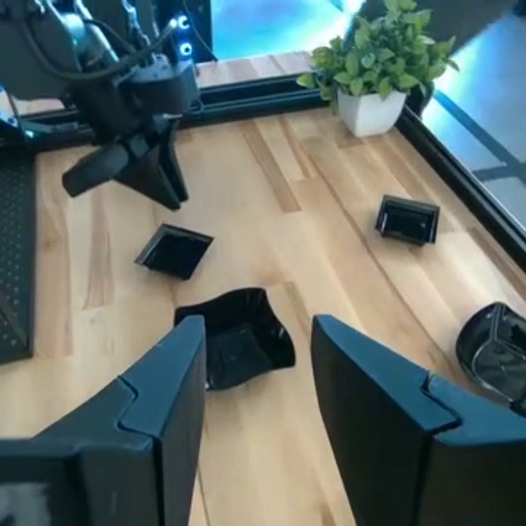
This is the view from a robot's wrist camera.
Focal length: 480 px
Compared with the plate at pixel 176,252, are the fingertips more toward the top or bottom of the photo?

bottom

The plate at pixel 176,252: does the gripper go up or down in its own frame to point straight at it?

down

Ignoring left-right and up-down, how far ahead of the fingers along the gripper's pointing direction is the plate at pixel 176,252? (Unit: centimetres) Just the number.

37.1

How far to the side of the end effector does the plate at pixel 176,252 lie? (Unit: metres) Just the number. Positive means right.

-0.062

